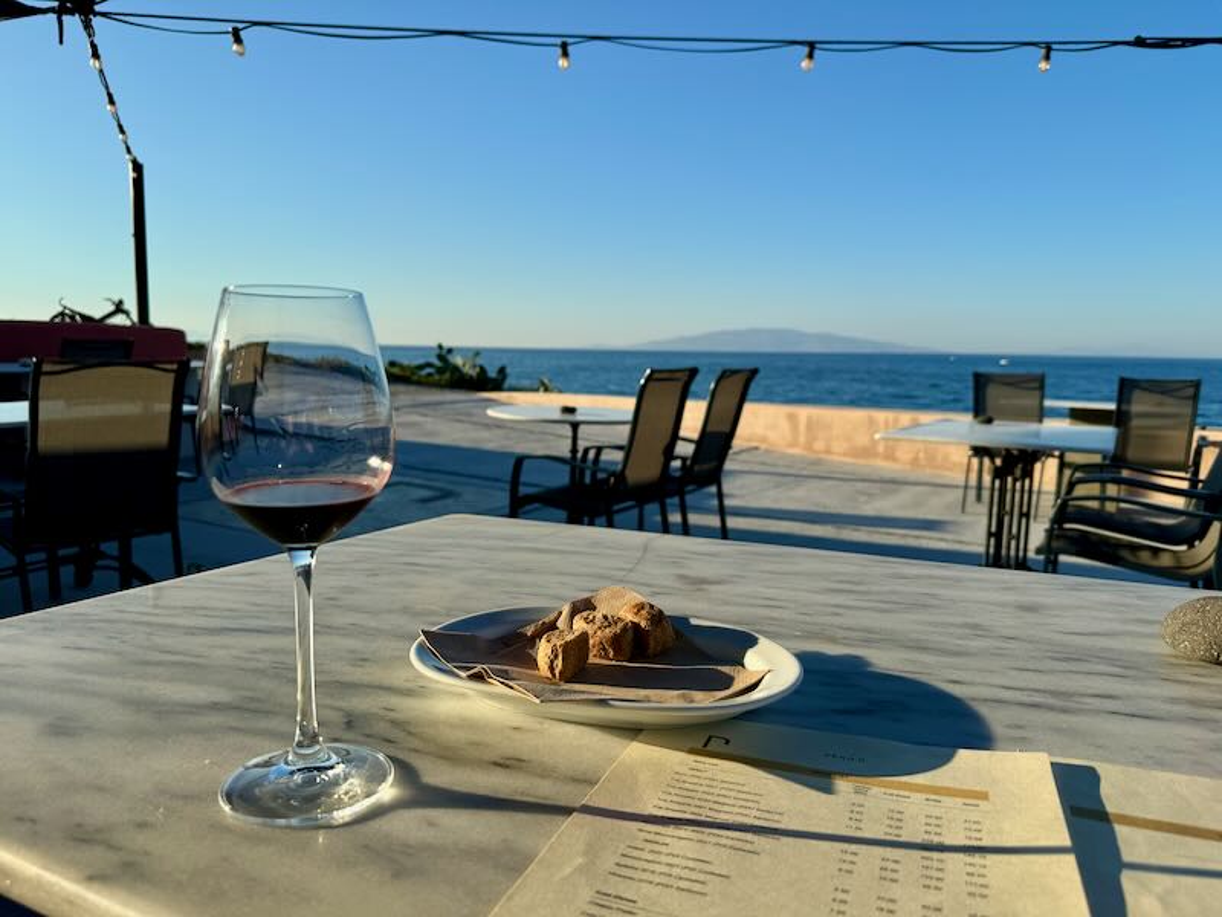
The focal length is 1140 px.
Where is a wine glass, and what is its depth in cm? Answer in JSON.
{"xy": [298, 502], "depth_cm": 48.7}
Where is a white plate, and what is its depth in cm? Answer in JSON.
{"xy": [625, 709], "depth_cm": 49.0}
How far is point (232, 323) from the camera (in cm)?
48.6
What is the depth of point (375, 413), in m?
0.492
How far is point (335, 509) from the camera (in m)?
0.490
